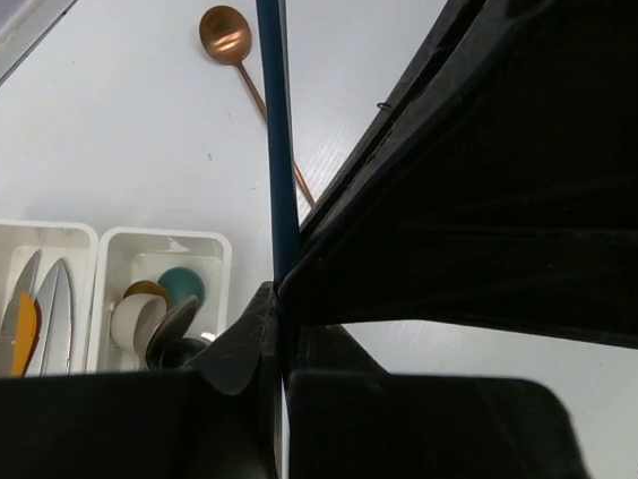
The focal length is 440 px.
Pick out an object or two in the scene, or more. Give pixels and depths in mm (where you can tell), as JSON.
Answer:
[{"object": "blue knife", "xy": [274, 120]}, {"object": "white trays", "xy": [163, 237], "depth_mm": 341}]

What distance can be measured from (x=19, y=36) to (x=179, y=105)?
16.2 cm

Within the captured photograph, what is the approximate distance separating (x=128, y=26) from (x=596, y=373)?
56.6 centimetres

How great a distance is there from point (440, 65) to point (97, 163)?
38.4cm

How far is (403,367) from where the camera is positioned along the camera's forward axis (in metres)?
0.405

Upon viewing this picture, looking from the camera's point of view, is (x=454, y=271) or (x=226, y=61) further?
(x=226, y=61)

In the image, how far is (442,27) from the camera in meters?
0.088

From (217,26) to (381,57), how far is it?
16.6 cm

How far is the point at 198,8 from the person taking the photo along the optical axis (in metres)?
0.436

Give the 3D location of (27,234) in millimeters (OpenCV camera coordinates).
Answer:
(-229, -4, 341)

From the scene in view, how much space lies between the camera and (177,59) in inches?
16.67

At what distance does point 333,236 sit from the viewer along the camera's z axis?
9.0cm

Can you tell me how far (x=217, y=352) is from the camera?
8.6cm

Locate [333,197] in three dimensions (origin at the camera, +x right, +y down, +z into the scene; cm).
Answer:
(0.3, -0.9, 9.7)

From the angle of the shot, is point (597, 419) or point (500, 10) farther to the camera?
point (597, 419)

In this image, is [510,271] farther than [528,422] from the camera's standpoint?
Yes

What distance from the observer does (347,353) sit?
85mm

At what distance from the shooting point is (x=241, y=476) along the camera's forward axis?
0.060 metres
